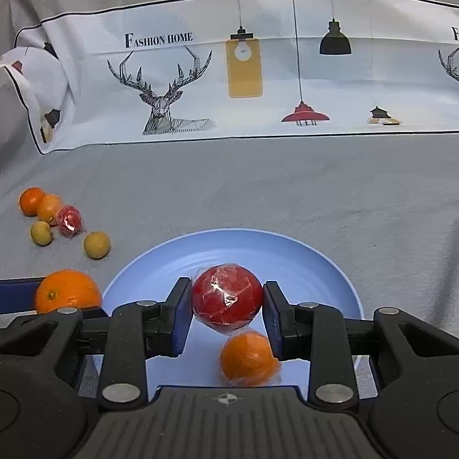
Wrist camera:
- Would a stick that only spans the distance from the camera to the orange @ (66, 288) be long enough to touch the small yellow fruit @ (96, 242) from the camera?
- no
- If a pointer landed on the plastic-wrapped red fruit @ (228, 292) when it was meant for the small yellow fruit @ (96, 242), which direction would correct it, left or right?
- left
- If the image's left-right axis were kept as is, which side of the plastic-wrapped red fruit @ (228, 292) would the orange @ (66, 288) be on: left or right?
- left
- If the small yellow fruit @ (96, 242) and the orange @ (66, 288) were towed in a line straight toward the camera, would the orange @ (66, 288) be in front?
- yes
